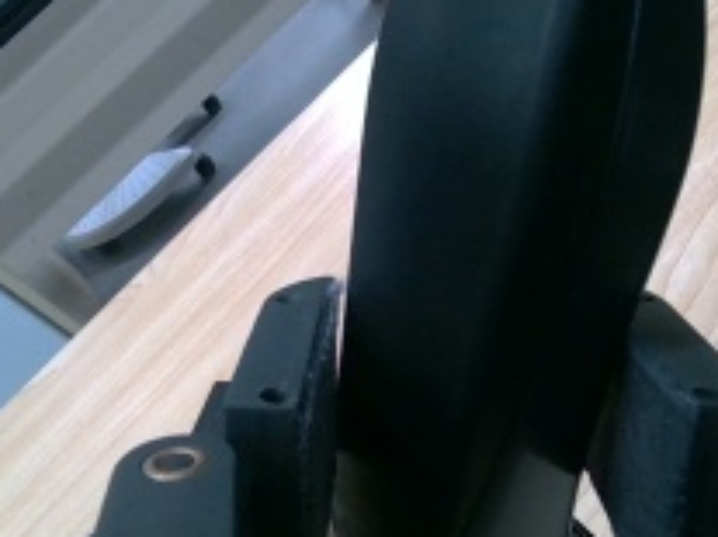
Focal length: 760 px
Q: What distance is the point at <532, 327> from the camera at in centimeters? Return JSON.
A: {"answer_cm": 7.5}
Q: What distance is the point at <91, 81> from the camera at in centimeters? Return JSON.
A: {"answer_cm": 146.2}
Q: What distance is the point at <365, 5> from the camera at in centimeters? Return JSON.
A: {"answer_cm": 214.7}
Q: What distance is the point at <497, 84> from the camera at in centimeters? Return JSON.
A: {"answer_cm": 7.3}
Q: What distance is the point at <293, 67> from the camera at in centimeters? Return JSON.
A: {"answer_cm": 213.9}
